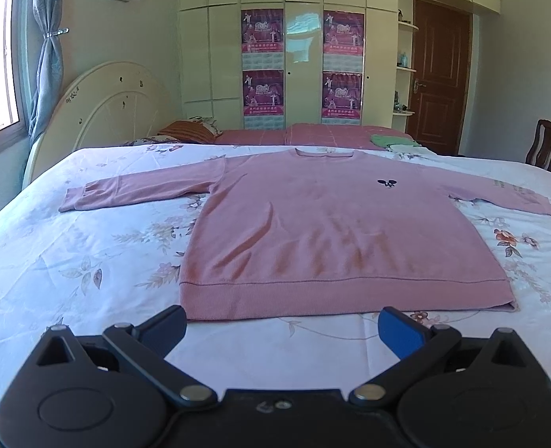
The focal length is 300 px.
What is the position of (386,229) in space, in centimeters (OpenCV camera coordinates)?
(16.6, 0.7, 42.4)

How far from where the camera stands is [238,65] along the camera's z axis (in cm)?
239.1

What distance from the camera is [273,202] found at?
520mm

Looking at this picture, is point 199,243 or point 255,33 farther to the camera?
point 255,33

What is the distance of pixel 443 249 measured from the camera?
1.219 feet

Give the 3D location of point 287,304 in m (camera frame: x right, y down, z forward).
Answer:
(0.013, 0.086, 0.311)

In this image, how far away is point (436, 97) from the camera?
9.362ft

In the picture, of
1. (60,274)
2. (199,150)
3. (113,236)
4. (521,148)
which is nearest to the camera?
(60,274)

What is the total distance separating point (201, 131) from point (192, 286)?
1771mm

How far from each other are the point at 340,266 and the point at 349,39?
262.5 cm

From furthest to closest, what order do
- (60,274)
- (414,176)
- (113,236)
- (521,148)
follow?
(521,148) > (414,176) > (113,236) > (60,274)

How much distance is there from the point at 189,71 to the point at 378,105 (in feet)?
5.905

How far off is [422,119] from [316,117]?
1.391m

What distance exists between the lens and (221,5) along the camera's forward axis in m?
2.071

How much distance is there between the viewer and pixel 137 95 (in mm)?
1604

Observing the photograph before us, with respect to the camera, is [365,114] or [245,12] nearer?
[245,12]

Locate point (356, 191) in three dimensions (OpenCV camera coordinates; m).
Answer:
(0.156, -0.064, 0.557)

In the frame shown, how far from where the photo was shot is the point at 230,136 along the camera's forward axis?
6.845 ft

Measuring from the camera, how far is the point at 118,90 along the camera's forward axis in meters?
1.387

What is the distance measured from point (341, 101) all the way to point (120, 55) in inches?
76.50

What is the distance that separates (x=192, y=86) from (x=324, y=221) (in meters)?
2.531

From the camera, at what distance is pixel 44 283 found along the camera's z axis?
33.5 cm

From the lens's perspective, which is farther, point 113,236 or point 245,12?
point 245,12
